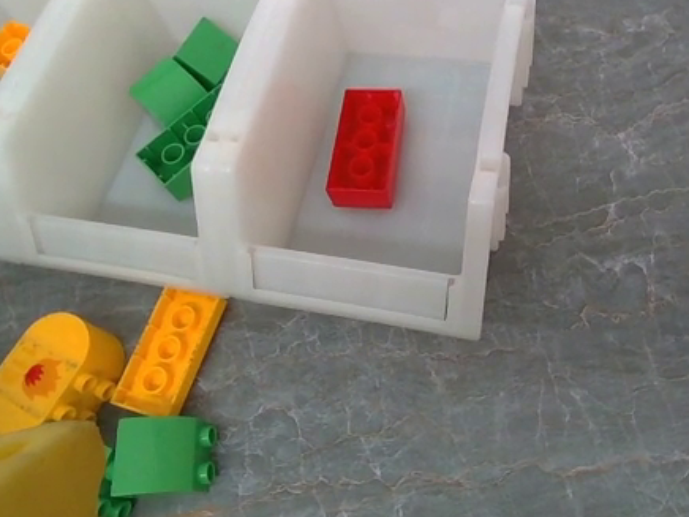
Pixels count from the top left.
Of the two sideways gaps around the orange-yellow brick at x=160, y=375, is the gap to the left border the smaller one? Format: JSON -> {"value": "yes"}
If the items were listed from top to bottom as they appear in the image, would the orange-yellow brick at x=160, y=375 come before the green brick at x=163, y=454? Format: JSON -> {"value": "yes"}
If the hand sits mid-frame, which side of it, right or left, has less room to spare because of the green brick at x=163, y=454? Format: JSON -> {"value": "left"}
Trimming the image from the bottom edge upward, which of the orange-yellow brick at x=160, y=375 or the green brick at x=163, y=454 stays visible longer? Format: JSON -> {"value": "the orange-yellow brick"}
With x growing to the right, is centre_x minus the green brick at x=163, y=454's x less than zero? Format: JSON -> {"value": "no"}
